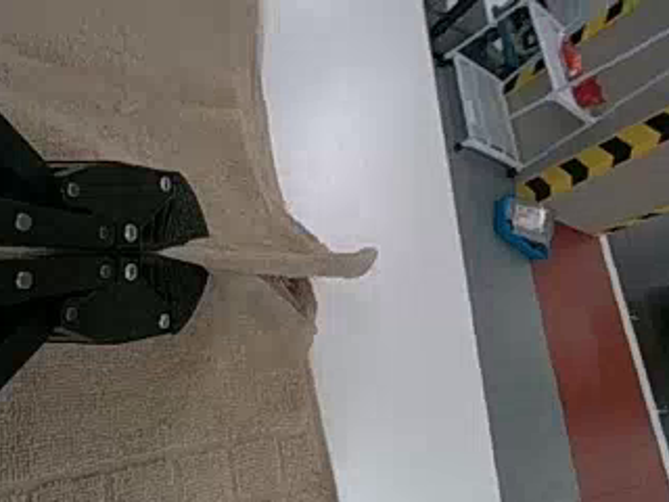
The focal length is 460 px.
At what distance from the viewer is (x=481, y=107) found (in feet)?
7.201

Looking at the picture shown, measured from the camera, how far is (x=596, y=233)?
8.483ft

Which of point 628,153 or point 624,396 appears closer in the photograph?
point 628,153

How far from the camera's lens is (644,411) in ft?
7.318

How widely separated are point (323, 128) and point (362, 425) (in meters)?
0.243

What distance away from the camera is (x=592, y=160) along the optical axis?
195.9 centimetres

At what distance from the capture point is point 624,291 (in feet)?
8.624

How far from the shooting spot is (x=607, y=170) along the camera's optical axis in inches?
77.07

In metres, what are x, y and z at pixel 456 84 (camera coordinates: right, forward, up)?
(0.631, 2.288, 0.855)

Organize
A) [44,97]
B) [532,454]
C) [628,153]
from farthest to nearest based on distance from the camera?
[628,153]
[532,454]
[44,97]

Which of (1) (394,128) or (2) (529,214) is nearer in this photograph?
(1) (394,128)

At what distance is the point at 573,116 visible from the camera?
6.695ft

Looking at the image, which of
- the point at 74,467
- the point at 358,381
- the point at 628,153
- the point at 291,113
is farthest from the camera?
the point at 628,153

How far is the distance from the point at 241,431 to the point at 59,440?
0.089 metres

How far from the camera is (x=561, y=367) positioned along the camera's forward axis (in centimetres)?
193.3

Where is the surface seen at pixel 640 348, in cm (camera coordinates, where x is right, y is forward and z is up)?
(174.4, 246.4, -55.4)

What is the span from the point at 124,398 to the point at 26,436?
0.042 meters

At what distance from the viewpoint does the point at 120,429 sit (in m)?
0.235

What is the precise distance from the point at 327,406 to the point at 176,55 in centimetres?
25.5

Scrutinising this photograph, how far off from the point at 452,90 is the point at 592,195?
0.873 meters

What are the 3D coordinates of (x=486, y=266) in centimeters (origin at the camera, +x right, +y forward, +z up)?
(64.0, 187.4, -6.6)

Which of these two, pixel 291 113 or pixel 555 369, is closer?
pixel 291 113

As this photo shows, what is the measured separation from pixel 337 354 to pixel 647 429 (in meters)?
2.572
